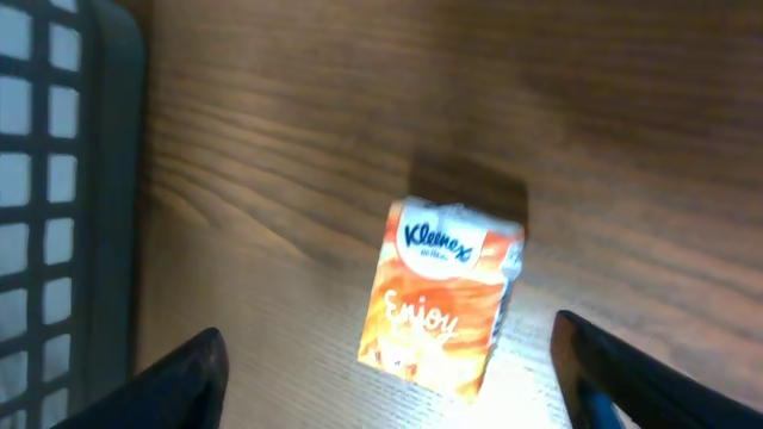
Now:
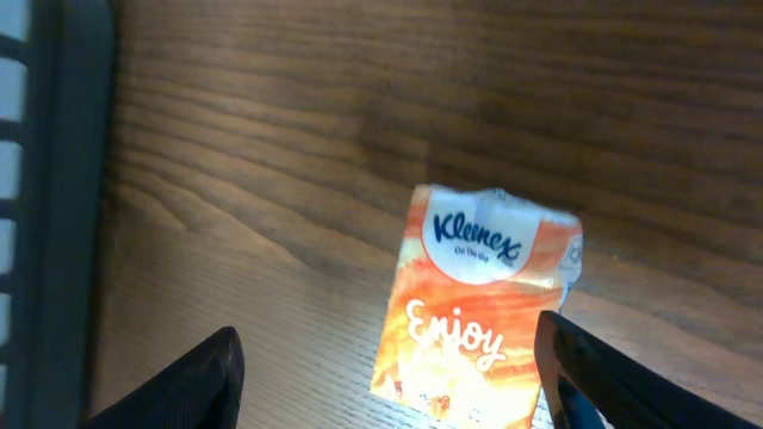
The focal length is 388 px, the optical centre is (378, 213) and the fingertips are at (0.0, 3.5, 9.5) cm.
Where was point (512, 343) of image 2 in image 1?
[464, 324]
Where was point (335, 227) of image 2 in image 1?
[333, 226]
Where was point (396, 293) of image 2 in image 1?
[376, 285]
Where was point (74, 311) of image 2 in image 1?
[119, 290]
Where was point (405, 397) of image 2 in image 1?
[384, 364]
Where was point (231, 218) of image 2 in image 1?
[247, 217]
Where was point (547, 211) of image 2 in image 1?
[494, 223]
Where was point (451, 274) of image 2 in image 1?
[417, 271]
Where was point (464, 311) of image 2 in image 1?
[427, 300]
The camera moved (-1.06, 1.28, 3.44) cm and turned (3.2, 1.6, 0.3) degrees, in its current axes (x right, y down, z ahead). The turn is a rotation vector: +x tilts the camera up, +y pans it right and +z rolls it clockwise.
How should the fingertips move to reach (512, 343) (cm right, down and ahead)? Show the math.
In image 1: (464, 324)
Lens distortion: small
Without the rotation = (464, 324) rotated by (-3.2, -1.6, -0.3) degrees = (455, 347)
Parallax in x = 455 - 512 = -57 px
Pixels from centre = 455 - 378 = 77 px
Depth = (focal length * move right - pixels from centre * move ahead) / parallax = (388 * (-1.06) - 77 * 3.44) / (-57) = (-411.28 - 264.88) / (-57) = -676.16 / (-57) = 11.9 cm
Right of the camera = (x - centre x) * depth / focal length = (512 - 378) * 11.9 / 388 = 4.1 cm
Down from the camera = (y - centre y) * depth / focal length = (343 - 213) * 11.9 / 388 = 4.0 cm
Offset = (right, down, depth) - fingertips = (4.1, 4.0, 11.9) - (0.0, 3.5, 9.5) = (4.1, 0.5, 2.4) cm
Between the fingers? no
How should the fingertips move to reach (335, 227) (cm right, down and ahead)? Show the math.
In image 1: (333, 226)
Lens distortion: small
Without the rotation = (333, 226) rotated by (-3.2, -1.6, -0.3) degrees = (322, 248)
Parallax in y = 248 - 227 = 21 px
Pixels from centre = 248 - 213 = 35 px
Depth = (focal length * move down - pixels from centre * move ahead) / parallax = (388 * 1.28 - 35 * 3.44) / 21 = (496.64 - 120.4) / 21 = 376.24 / 21 = 17.9 cm
Right of the camera = (x - centre x) * depth / focal length = (335 - 378) * 17.9 / 388 = -2.0 cm
Down from the camera = (y - centre y) * depth / focal length = (227 - 213) * 17.9 / 388 = 0.6 cm
Offset = (right, down, depth) - fingertips = (-2.0, 0.6, 17.9) - (0.0, 3.5, 9.5) = (-2.0, -2.9, 8.4) cm
Between the fingers? no
